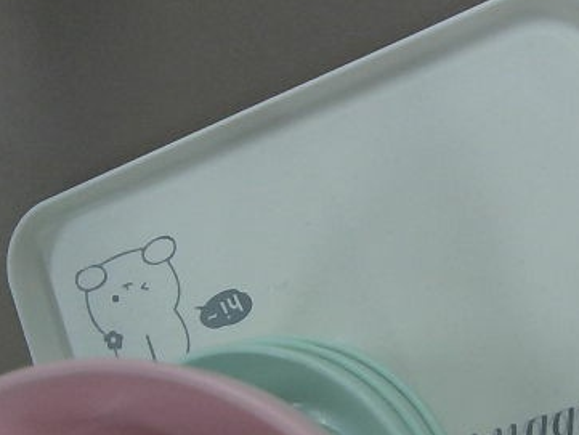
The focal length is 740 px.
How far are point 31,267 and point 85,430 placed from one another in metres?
0.197

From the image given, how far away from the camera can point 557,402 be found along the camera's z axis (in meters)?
0.291

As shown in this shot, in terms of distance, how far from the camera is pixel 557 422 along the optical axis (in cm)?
29.0

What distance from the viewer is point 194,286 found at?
0.358 metres

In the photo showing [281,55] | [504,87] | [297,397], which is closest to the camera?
[297,397]

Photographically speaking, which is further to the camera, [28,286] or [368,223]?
[28,286]

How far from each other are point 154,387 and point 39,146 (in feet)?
0.754

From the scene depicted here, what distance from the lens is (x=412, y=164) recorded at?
0.319 m

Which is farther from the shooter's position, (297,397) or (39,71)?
(39,71)

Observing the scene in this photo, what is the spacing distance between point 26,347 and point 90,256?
0.064m

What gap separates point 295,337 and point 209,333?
0.145 ft

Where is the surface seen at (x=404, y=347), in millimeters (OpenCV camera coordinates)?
(50, 57, 317)

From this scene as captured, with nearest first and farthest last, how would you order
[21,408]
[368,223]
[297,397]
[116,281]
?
[21,408] < [297,397] < [368,223] < [116,281]

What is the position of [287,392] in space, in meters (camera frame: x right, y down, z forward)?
(-0.001, 0.066, 0.276)

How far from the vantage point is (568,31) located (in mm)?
297

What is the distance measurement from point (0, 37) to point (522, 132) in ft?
0.887

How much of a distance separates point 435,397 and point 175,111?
181 mm

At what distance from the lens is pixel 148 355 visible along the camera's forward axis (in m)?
0.367

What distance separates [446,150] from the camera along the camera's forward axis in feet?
1.030

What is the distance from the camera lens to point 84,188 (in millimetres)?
377

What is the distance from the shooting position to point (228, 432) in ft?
0.690

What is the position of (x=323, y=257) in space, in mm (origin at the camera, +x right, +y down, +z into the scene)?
(15, 18, 333)

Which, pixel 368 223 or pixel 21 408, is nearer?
pixel 21 408
